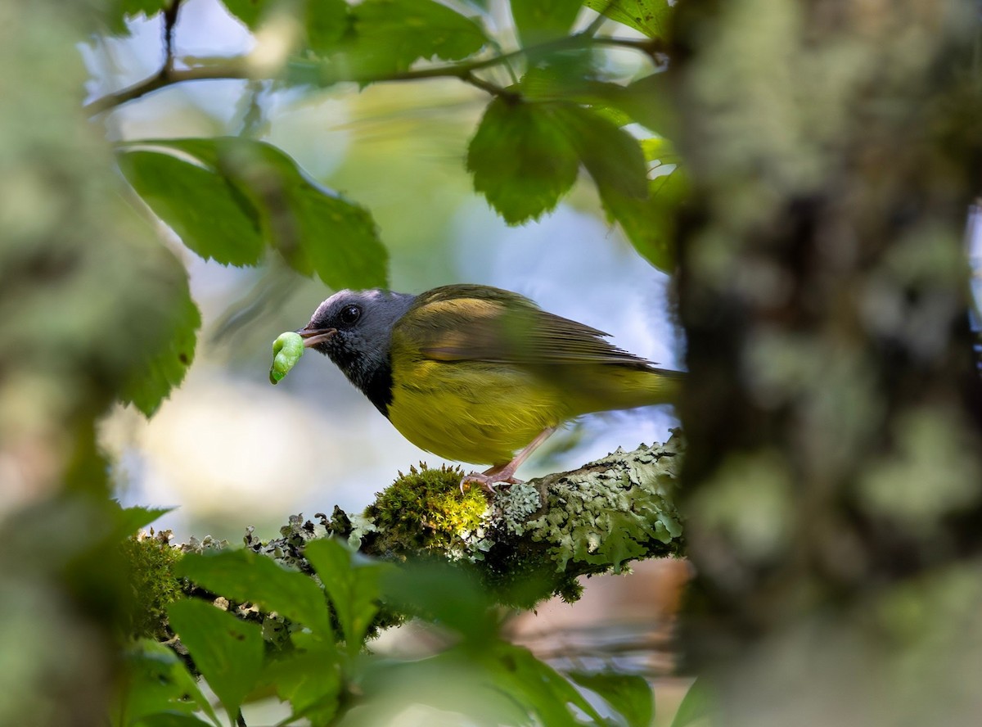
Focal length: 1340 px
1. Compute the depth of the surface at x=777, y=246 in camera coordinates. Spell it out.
Twenty centimetres.
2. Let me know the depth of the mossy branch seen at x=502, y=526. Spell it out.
Thirty-five centimetres.
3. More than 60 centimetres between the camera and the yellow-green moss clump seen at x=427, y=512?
Nope.
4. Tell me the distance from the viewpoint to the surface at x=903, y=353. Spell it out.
Twenty centimetres.
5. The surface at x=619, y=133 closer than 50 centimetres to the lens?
Yep.
